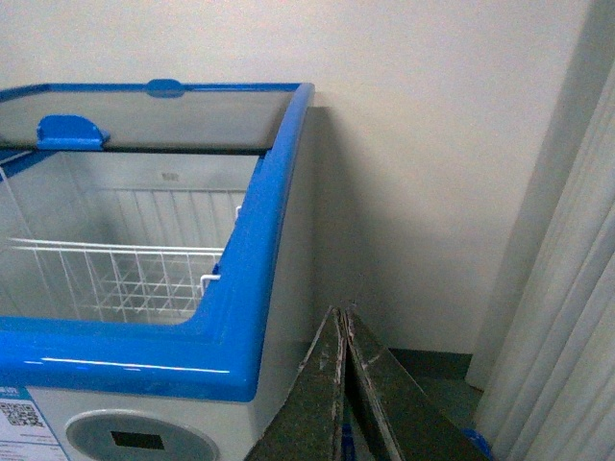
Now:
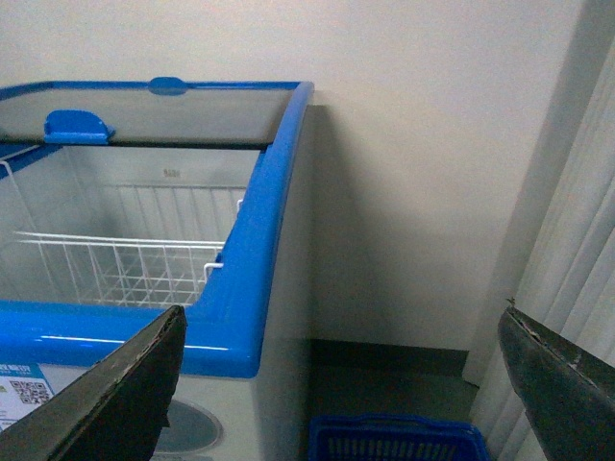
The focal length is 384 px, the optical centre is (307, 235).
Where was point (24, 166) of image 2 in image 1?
[18, 171]
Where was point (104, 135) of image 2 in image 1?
[98, 141]
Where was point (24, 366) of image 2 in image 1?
[11, 388]
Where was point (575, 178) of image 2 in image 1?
[583, 180]
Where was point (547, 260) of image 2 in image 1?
[554, 265]
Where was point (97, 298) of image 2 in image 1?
[94, 304]
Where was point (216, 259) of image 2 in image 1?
[213, 270]
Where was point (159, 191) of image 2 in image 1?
[157, 195]
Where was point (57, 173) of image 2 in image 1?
[53, 177]
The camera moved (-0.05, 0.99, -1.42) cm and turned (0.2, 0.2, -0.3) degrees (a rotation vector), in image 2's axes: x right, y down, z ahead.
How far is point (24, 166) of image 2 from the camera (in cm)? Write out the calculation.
In image 1: (18, 171)
Lens distortion: small
With the camera's turn undone = (18, 171) rotated by (-0.2, -0.2, 0.3) degrees = (16, 171)
Parallax in x = 16 − 24 = -8 px, too small to triangulate
Estimated depth ≈ 64.3 cm
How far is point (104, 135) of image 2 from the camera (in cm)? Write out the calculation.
In image 1: (98, 141)
Lens distortion: small
With the camera's turn undone = (98, 141) rotated by (-0.2, -0.2, 0.3) degrees = (97, 141)
Parallax in x = 97 − 104 = -7 px, too small to triangulate
Estimated depth ≈ 48.0 cm
